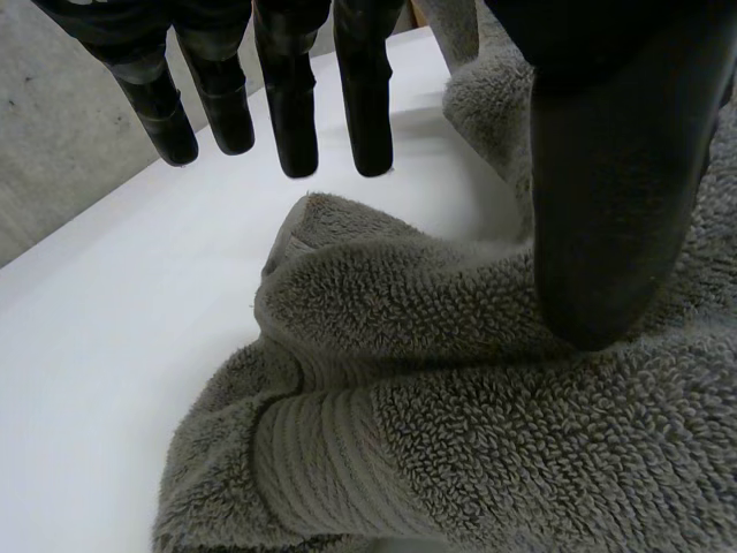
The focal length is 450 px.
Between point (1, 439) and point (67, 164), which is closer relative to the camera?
point (1, 439)

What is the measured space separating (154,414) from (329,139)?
0.358m

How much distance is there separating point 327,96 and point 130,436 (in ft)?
1.807

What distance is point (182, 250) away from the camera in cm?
41.2

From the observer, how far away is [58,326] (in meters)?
0.379

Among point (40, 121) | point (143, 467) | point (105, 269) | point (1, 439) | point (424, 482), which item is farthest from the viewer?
point (40, 121)

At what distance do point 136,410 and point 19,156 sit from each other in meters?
0.506

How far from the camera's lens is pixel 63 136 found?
24.35 inches

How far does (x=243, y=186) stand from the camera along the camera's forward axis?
19.27 inches

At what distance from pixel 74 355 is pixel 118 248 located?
0.570 feet

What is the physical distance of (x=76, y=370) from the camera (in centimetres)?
31.6

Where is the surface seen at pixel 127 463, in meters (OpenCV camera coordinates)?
(-0.125, 0.095, 0.232)

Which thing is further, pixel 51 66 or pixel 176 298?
pixel 51 66

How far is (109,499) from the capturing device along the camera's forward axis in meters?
0.218

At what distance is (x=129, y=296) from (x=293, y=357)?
1.027 ft

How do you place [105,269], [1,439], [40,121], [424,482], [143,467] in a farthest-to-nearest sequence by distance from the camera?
[40,121]
[105,269]
[1,439]
[143,467]
[424,482]

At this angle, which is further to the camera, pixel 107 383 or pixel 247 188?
pixel 247 188

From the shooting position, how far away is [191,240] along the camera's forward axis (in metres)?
0.424

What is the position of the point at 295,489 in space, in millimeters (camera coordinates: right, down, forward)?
(-17, 49, 105)

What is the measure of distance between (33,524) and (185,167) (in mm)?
501

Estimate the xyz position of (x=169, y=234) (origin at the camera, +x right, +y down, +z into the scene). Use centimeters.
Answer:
(-20.1, -4.6, 45.2)

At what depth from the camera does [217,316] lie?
0.309 meters

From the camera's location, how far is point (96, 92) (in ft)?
2.132
